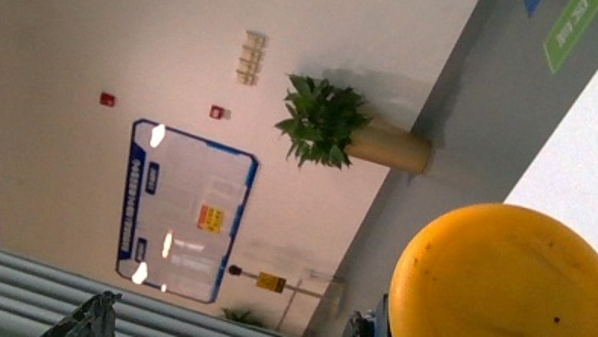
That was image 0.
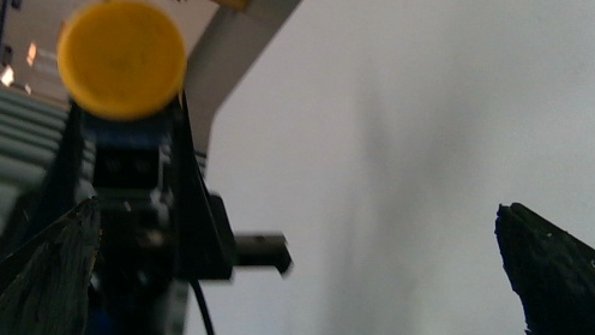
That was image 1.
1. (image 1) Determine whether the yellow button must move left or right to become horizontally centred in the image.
right
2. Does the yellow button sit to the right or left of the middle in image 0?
right
